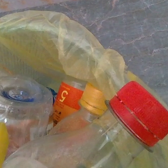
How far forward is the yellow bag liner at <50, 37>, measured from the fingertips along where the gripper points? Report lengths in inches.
Approximately 3.4 inches
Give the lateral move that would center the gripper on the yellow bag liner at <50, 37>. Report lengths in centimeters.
Left 3.1 centimeters
